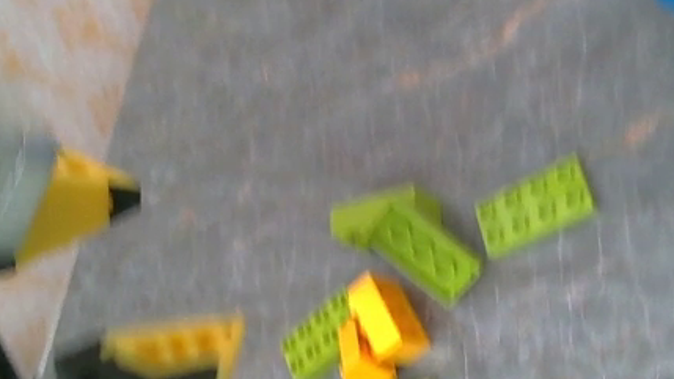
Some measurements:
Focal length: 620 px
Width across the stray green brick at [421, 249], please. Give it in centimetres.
About 3.6 cm
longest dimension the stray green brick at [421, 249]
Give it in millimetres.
About 63 mm
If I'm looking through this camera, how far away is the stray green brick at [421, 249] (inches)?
About 13.9 in
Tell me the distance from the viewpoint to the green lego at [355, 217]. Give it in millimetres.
About 377 mm
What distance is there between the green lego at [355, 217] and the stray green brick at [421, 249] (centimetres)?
About 5.1 cm
